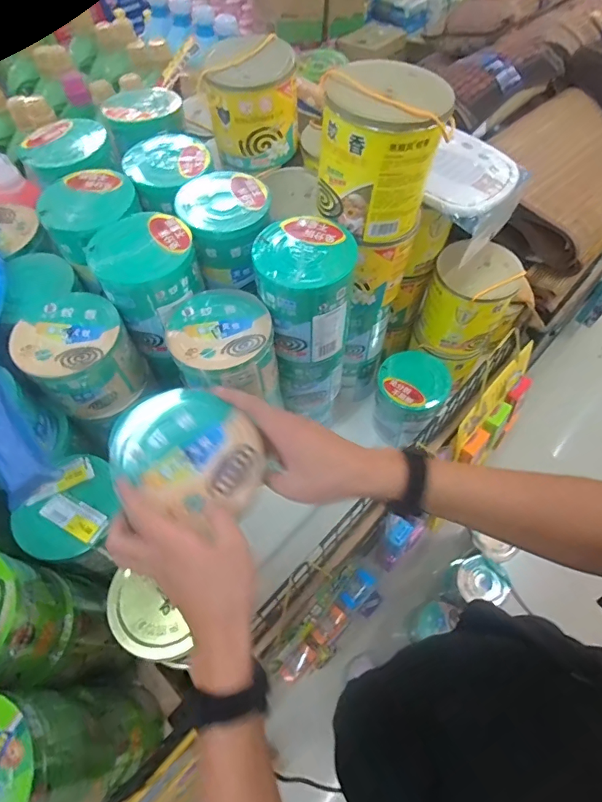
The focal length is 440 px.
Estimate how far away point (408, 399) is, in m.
0.815
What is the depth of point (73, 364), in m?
0.552
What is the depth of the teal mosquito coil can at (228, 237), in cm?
64.8
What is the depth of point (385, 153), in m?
0.487
